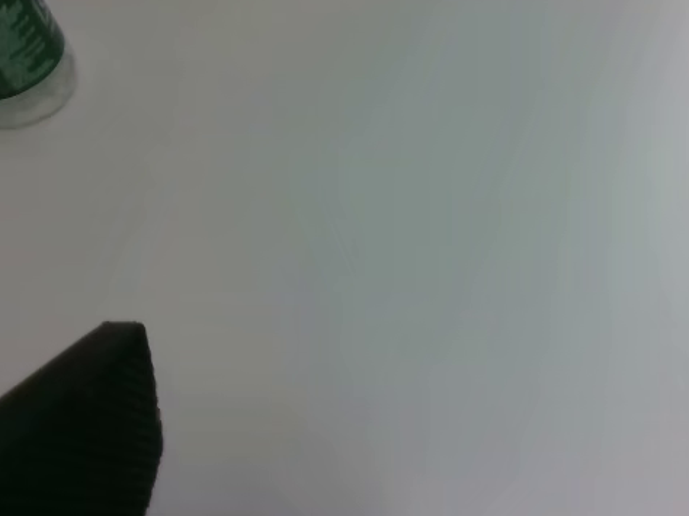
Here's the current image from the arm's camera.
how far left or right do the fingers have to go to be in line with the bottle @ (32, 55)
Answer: left 18.7 centimeters
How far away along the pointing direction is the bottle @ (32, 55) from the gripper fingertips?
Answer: approximately 27.9 centimeters
